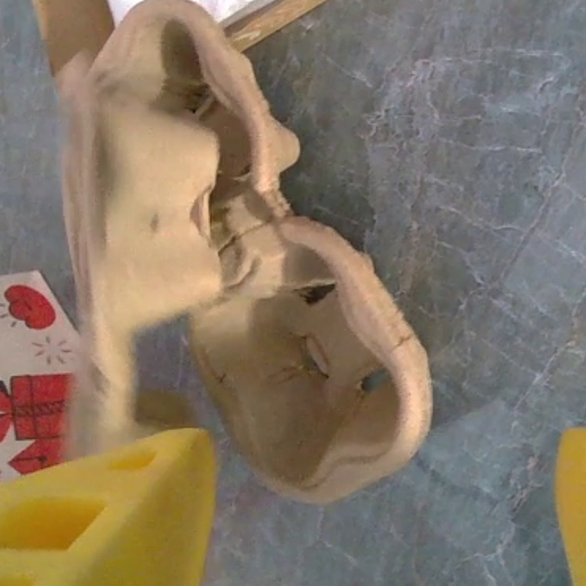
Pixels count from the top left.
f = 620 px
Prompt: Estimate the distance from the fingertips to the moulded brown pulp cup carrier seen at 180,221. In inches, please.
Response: 5 inches

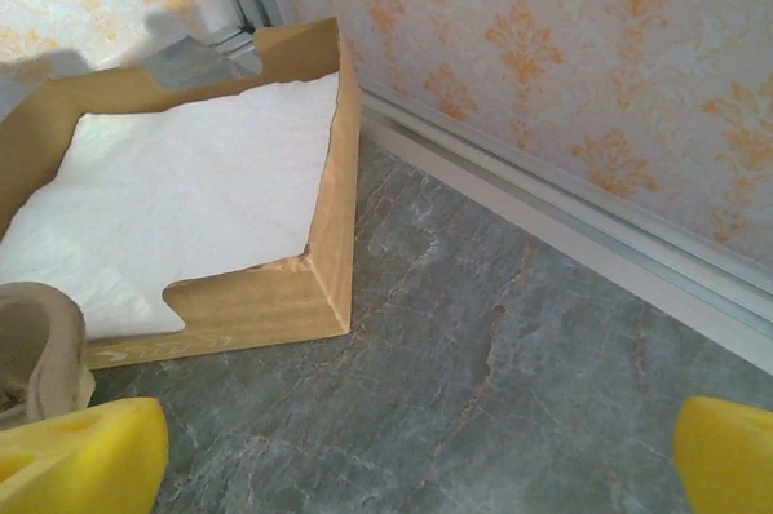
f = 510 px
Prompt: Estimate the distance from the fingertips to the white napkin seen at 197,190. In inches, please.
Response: 9 inches

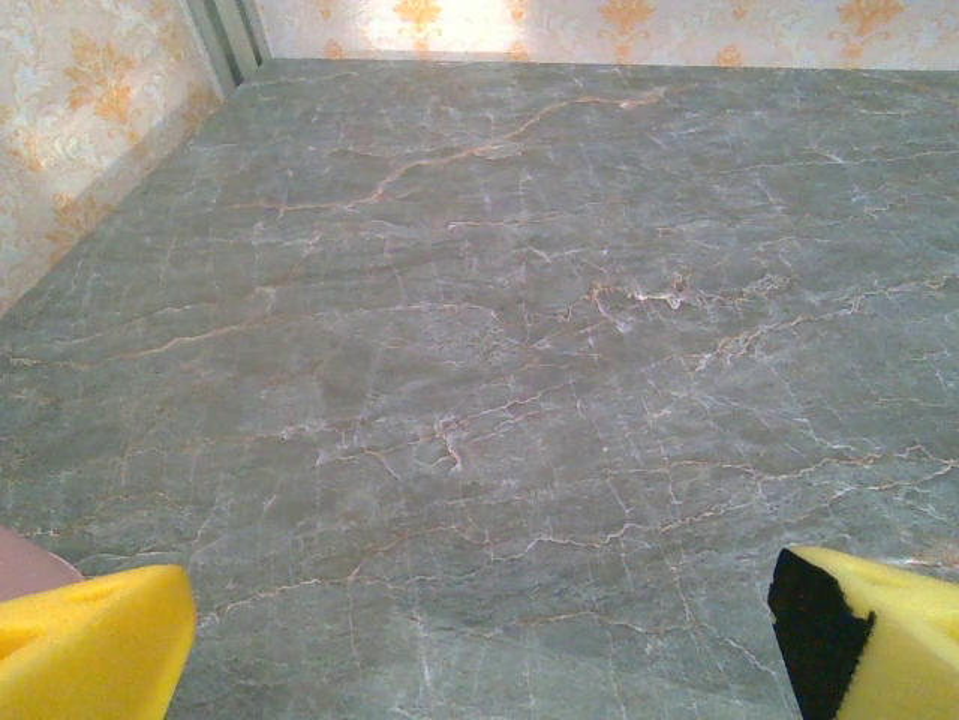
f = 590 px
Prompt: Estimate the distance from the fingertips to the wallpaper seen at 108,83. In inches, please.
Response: 16 inches

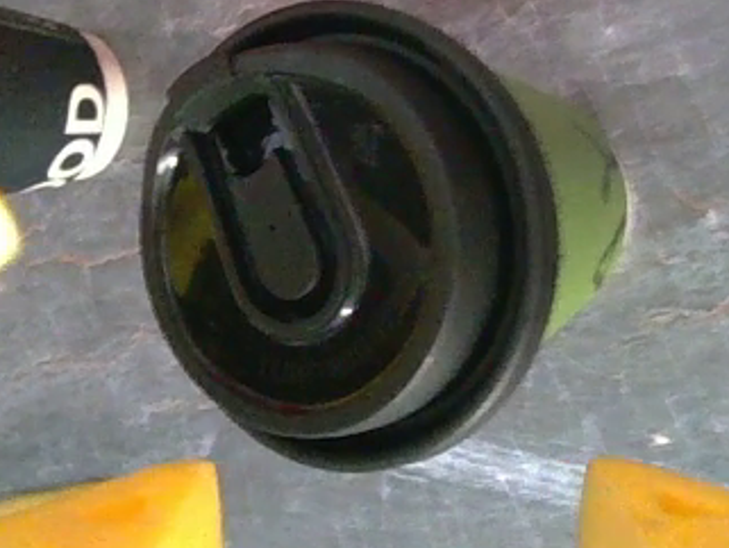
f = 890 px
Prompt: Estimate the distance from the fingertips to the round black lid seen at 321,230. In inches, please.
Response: 3 inches

